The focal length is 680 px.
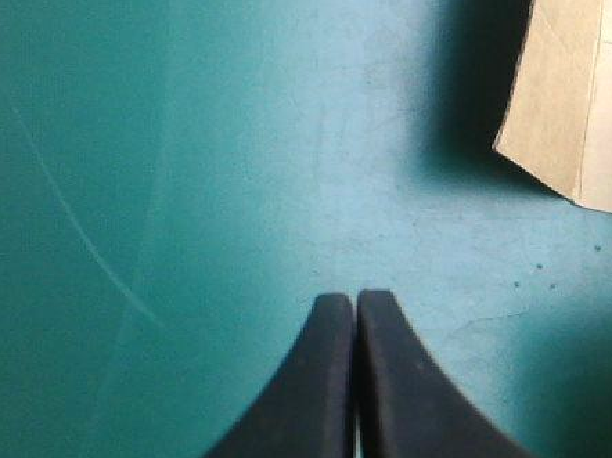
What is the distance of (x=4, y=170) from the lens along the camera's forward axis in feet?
0.977

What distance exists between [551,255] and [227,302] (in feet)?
0.487

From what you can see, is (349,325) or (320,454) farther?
(349,325)

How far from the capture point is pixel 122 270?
0.299m

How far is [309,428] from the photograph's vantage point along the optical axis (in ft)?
0.258

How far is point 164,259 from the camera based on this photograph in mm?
301

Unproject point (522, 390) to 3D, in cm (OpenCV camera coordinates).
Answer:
(9.7, 7.2, 31.0)

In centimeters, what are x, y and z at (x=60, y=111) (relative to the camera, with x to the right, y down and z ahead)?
(-10.6, -5.1, 30.0)

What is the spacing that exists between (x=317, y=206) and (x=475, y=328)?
8.9cm

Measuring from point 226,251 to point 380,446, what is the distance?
229mm

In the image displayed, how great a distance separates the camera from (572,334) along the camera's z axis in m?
0.313

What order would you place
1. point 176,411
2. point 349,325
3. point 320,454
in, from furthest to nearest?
point 176,411
point 349,325
point 320,454

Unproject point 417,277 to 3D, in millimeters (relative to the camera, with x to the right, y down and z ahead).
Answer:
(50, 22, 309)

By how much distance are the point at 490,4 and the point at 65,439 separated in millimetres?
267

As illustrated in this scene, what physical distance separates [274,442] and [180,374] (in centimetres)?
23.1

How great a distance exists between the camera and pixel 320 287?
0.305 m

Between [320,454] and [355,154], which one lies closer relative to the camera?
[320,454]

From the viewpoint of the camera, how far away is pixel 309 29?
0.310 meters

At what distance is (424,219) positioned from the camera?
1.017ft

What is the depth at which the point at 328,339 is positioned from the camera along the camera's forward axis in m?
0.099

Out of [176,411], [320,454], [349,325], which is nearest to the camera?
[320,454]

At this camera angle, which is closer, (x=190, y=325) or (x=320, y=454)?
(x=320, y=454)

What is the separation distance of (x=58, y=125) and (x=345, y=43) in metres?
0.131
